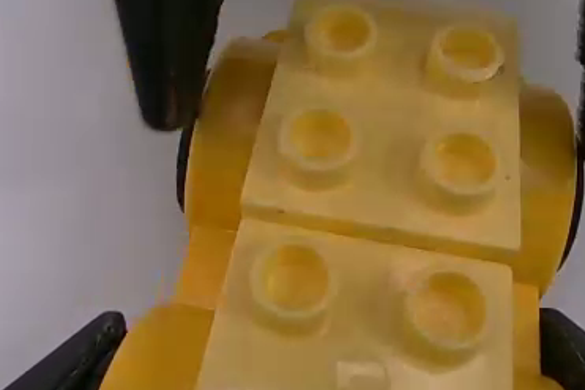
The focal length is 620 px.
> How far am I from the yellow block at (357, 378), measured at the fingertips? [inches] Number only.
1.4
